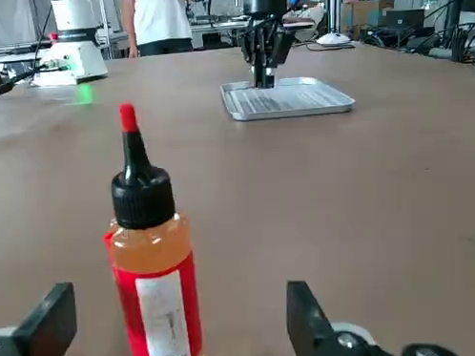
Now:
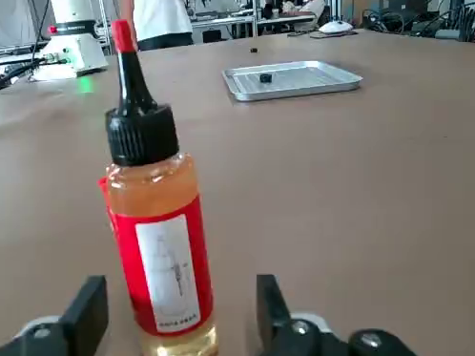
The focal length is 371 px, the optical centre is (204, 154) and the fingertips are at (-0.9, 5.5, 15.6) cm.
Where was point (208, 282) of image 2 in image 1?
[198, 323]
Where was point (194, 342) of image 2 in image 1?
out of view
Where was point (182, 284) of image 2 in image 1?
[175, 330]
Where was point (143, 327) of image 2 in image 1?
out of view
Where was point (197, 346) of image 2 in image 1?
out of view
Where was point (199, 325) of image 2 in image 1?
out of view
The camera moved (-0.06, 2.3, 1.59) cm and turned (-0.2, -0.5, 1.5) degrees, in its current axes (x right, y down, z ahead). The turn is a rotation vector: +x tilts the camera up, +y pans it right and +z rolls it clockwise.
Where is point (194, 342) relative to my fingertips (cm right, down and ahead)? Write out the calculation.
Match in image 1: out of view, so can't triangulate
Depth: about 13.8 cm
Right of the camera = (x - centre x) * depth / focal length = (194 - 204) * 13.8 / 371 = -0.4 cm
Down from the camera = (y - centre y) * depth / focal length = (342 - 154) * 13.8 / 371 = 7.0 cm
Offset = (right, down, depth) - fingertips = (-0.4, 7.0, 13.8) - (-0.9, 5.5, 15.6) = (0.5, 1.5, -1.8) cm
Is that point where the fingertips would close? maybe
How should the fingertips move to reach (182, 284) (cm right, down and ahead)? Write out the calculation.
Match in image 1: (175, 330)
Lens distortion: small
Without the rotation = (175, 330) rotated by (0.2, 0.5, -1.5) degrees = (183, 329)
Shift in y = 329 - 284 = 45 px
Pixels from centre = 329 - 154 = 175 px
Depth = (focal length * move down - pixels from centre * move ahead) / shift = (371 * 2.3 - 175 * 1.59) / 45 = (853.3 - 278.25) / 45 = 575.05 / 45 = 12.8 cm
Right of the camera = (x - centre x) * depth / focal length = (182 - 204) * 12.8 / 371 = -0.8 cm
Down from the camera = (y - centre y) * depth / focal length = (284 - 154) * 12.8 / 371 = 4.5 cm
Offset = (right, down, depth) - fingertips = (-0.8, 4.5, 12.8) - (-0.9, 5.5, 15.6) = (0.1, -1.0, -2.8) cm
Is that point where the fingertips would close? maybe
